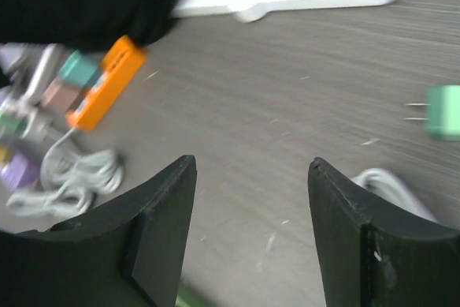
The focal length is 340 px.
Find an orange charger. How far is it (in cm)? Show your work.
Location: (124, 58)
Edge pixels: (74, 126), (135, 45)
Size in pixels = √((135 - 74)² + (126 - 45)²) = 101 px
True size ≈ 16.0 cm
Depth = focal length × true size / size in pixels = 340 × 16.0 / 101 = 53.9 cm
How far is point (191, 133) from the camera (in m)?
0.435
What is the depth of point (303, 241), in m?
0.319
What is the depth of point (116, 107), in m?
0.537
